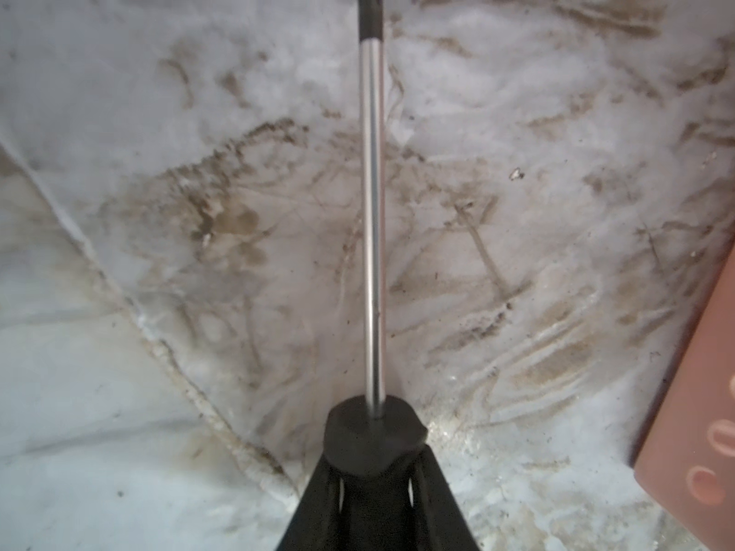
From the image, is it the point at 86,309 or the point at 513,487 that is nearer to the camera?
the point at 86,309

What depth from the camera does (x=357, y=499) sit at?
0.073 m

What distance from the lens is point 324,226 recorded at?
8.8 cm

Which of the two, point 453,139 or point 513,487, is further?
point 513,487

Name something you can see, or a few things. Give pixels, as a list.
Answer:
- bright shaft [374, 215]

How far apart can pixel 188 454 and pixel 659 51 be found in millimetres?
178

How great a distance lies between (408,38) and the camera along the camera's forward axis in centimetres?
8.2

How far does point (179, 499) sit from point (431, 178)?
0.121 metres

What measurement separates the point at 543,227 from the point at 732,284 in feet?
0.209

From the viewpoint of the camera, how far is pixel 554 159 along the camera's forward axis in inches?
3.53

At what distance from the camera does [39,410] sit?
8.9cm

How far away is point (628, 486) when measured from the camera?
11.3 cm

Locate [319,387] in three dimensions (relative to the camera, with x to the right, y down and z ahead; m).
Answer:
(-0.015, 0.033, 0.096)

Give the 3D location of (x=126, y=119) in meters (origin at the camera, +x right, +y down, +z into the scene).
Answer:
(-0.060, -0.036, 0.079)

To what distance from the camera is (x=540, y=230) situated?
9.3 centimetres

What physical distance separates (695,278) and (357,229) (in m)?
0.114

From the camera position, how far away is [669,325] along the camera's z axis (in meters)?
0.102
